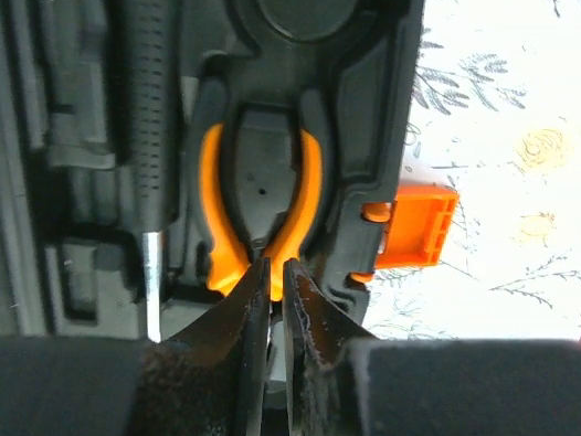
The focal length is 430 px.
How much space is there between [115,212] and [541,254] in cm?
19.9

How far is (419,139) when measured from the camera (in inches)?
7.19

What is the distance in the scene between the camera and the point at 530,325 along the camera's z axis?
222 millimetres

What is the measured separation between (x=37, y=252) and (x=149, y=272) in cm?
4.7

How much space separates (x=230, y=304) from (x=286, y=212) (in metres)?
0.083

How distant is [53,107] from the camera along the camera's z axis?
159mm

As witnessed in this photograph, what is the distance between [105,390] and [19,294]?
18.8cm

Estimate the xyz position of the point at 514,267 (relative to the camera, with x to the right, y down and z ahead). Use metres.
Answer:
(0.106, 0.024, 0.208)

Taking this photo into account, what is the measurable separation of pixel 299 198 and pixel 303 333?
0.096 metres

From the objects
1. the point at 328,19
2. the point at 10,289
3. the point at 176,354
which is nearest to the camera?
the point at 176,354

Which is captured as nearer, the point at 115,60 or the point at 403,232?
the point at 115,60

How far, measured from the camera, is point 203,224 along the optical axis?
0.573ft

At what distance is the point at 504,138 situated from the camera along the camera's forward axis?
0.181 meters

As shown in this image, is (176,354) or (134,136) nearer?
(176,354)

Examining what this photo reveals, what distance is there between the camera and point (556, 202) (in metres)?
0.193

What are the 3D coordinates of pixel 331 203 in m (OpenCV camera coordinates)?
(0.016, -0.006, 0.170)

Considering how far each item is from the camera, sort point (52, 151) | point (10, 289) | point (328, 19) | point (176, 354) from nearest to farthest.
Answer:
1. point (176, 354)
2. point (328, 19)
3. point (52, 151)
4. point (10, 289)

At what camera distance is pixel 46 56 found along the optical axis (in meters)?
0.151

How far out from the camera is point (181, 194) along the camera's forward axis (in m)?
0.186

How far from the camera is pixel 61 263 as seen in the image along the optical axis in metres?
0.187

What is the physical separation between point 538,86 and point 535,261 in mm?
82

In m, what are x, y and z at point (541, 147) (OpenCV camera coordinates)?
(0.105, -0.030, 0.182)
